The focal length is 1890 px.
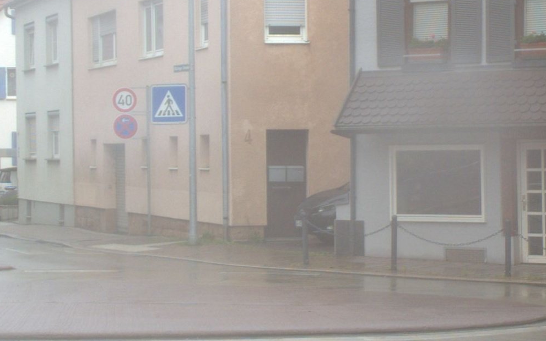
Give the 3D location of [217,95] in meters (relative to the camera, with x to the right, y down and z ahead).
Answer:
(-1.19, -1.60, 40.40)

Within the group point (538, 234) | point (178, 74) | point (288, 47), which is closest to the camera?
point (538, 234)

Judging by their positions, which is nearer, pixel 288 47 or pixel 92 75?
pixel 288 47

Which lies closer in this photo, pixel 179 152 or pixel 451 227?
pixel 451 227

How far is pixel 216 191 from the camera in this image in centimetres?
4049

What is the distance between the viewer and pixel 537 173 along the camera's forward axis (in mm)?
30175

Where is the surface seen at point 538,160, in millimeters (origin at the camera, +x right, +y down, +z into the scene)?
(4222, -151, 30150)

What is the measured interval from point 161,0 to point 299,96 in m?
7.74

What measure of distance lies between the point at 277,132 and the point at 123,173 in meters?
6.82

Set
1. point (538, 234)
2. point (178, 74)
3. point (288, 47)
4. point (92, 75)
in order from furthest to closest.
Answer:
point (92, 75), point (178, 74), point (288, 47), point (538, 234)

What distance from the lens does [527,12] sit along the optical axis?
29.9 meters

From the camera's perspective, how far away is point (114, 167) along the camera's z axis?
49.9 m

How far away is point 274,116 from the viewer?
44.0 m

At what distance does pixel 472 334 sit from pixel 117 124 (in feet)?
112

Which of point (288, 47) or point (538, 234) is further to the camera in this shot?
point (288, 47)

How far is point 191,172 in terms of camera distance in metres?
42.5

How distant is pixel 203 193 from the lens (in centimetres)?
4174

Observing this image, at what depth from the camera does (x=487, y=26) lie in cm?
3047

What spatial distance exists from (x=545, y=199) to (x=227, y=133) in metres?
7.39

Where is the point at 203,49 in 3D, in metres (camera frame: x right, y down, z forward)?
(-1.54, -2.65, 41.60)

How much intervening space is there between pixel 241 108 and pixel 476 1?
29.5ft

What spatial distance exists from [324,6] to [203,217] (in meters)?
5.86

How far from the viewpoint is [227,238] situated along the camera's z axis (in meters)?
39.2
